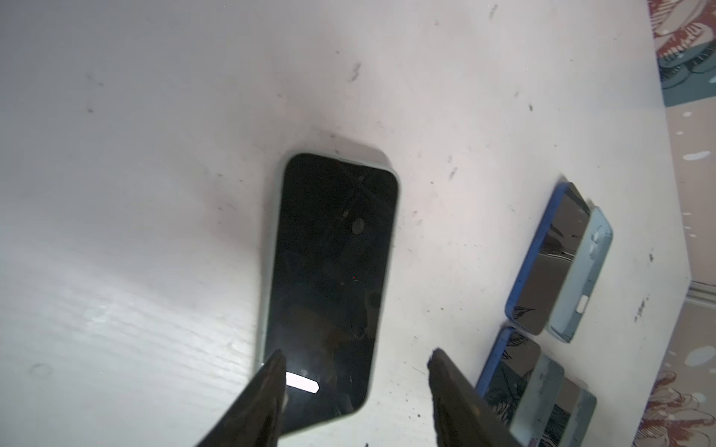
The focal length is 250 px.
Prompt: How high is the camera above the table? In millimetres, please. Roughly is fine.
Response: 135

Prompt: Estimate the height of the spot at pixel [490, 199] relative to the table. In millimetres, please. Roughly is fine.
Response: 0

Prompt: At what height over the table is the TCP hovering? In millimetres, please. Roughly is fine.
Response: 60

